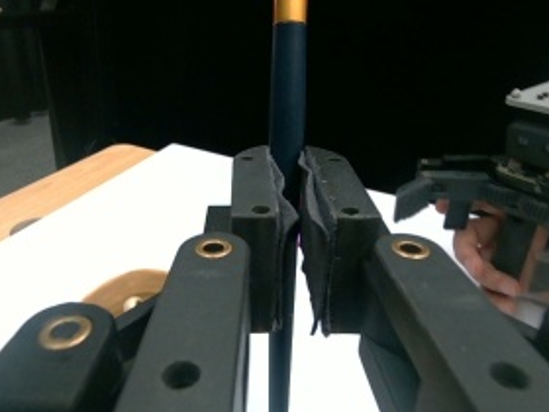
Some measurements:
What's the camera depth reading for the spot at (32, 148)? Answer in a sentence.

The spot at (32, 148) has a depth from the camera of 205.9 cm.

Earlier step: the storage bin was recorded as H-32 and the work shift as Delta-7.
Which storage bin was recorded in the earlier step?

H-32

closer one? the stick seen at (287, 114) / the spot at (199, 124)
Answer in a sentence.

Of the spot at (199, 124) and the stick seen at (287, 114), the one nearer the lens is the stick seen at (287, 114).

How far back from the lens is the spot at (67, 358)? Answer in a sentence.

Measured from the camera, the spot at (67, 358) is 5.1 cm away.

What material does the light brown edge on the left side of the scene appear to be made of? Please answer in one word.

Wood

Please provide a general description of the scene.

A dark two-fingered gripper holds a slender, dark blue rod with a gold-coloured band above a white surface. A person's hand is visible on the right beside another dark mechanical device. The background is mostly black, with a wooden edge visible on the left.

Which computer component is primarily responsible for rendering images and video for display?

The graphics processing unit (GPU)

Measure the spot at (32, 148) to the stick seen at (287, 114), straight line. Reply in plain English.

Straight-line distance, the spot at (32, 148) to the stick seen at (287, 114): 232.3 cm.

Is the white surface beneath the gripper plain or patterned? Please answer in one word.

Plain

